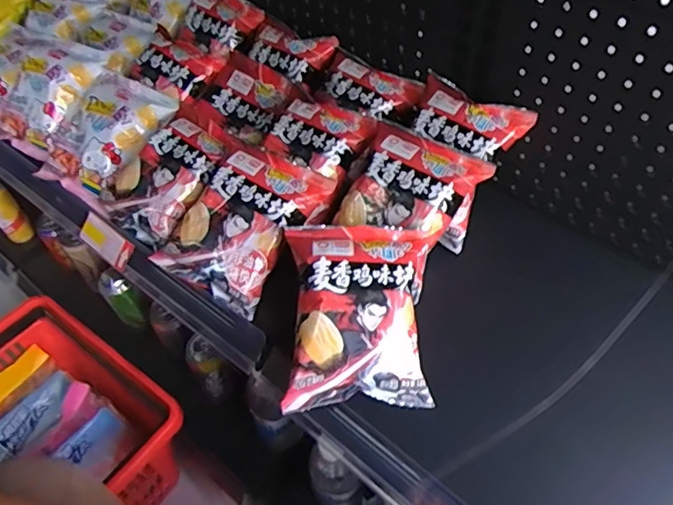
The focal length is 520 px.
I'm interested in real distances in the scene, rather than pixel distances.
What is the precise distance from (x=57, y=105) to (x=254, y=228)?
38.2cm

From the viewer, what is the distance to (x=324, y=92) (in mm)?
668

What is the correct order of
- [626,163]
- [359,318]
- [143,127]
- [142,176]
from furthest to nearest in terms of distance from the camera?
[143,127] → [142,176] → [626,163] → [359,318]

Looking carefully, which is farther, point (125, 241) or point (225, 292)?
point (125, 241)

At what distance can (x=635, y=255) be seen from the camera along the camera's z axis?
1.914ft

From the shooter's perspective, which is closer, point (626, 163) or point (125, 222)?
point (626, 163)

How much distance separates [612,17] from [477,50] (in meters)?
0.148

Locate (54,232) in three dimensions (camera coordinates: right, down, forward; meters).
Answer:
(-0.530, -0.037, 0.971)

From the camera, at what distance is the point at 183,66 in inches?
28.07

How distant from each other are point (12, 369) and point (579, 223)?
81.1cm

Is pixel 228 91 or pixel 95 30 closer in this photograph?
pixel 228 91

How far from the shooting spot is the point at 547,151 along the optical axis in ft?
1.886

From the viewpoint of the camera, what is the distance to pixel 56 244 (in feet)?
3.173

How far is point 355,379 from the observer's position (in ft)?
1.516

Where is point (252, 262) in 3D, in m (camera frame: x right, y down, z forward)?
(-0.088, 0.010, 0.536)

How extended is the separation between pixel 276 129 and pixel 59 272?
69.0cm

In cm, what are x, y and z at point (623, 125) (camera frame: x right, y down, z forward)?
(27.7, -12.2, 50.2)

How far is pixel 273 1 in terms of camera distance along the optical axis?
71.6cm

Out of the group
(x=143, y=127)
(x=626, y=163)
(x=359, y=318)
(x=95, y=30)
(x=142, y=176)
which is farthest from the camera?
(x=95, y=30)

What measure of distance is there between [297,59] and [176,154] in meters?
0.214

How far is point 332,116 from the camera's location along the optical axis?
1.989ft

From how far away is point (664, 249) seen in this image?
556 millimetres

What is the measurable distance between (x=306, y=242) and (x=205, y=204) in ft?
0.453
